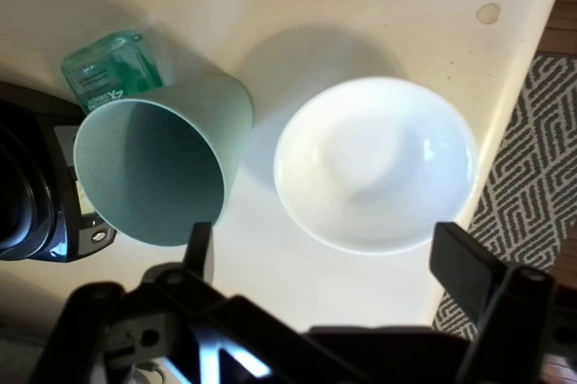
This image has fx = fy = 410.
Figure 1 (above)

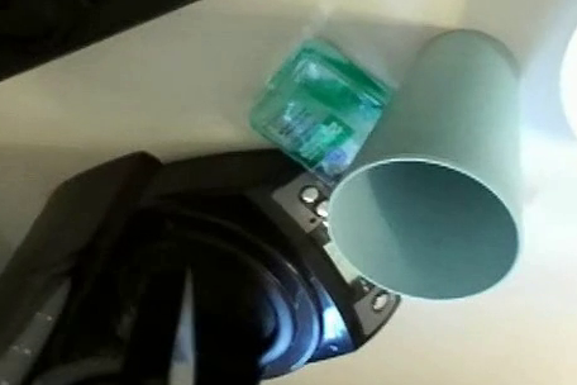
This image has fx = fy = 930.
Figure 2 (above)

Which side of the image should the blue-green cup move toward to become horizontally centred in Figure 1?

right

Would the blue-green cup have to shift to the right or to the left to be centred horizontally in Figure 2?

left

